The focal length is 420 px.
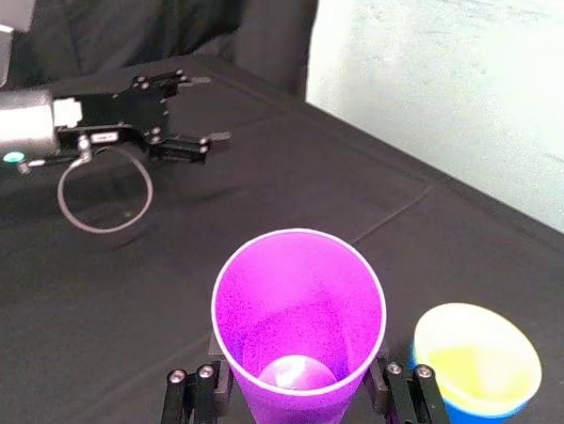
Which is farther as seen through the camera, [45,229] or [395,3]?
[395,3]

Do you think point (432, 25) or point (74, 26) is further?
point (432, 25)

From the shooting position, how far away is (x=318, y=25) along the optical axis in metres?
0.980

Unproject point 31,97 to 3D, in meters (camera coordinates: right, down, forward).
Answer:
(-0.208, -0.095, 0.338)

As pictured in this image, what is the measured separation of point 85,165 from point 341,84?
65.7 centimetres

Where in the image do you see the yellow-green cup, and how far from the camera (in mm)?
(473,368), 231 mm

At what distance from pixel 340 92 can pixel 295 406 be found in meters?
0.940

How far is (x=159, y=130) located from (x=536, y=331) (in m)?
0.370

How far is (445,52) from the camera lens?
0.767 m

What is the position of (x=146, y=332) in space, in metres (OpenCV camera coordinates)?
(-0.111, 0.099, 0.342)

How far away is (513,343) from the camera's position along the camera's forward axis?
24.0cm

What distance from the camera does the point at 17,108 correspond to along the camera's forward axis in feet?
1.085

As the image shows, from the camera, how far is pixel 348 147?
590mm

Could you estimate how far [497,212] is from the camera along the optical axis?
1.604 ft

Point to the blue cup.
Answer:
(453, 413)

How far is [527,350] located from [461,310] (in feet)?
0.127

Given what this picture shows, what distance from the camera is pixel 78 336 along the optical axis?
1.097 ft

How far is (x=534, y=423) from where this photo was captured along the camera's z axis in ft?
0.991
